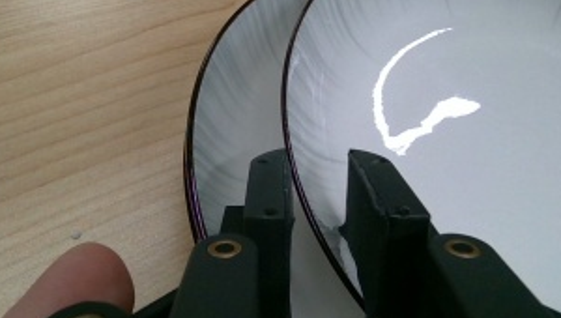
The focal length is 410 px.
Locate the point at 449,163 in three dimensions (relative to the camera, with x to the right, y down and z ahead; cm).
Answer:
(6.4, 0.2, 15.4)

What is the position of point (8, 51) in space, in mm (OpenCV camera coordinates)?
(-98, -39, 146)

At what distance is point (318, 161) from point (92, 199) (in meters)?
0.073

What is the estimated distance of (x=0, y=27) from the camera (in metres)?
0.151

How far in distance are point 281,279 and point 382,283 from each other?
0.019 meters

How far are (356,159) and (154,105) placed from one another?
8.8 centimetres

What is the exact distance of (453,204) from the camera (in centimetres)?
14.3

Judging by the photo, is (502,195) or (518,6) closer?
(502,195)

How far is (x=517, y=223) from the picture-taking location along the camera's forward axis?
0.143m

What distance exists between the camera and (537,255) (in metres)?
0.136

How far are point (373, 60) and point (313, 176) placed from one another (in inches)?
2.57

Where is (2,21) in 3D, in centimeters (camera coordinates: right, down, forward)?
(-10.4, -5.1, 15.2)

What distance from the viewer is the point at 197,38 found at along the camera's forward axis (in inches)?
6.80

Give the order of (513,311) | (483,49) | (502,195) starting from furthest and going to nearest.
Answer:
(483,49) → (502,195) → (513,311)

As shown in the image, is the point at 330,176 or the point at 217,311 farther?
the point at 330,176

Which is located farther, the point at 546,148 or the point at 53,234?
the point at 546,148

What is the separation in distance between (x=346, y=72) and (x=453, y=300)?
0.354ft

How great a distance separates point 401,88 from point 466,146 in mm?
35

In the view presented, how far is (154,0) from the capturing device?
0.580 ft

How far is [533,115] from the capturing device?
0.170m

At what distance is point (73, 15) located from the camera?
0.162m

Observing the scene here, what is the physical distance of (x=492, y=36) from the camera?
7.09 inches

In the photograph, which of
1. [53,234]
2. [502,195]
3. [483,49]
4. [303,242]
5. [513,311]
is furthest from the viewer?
[483,49]
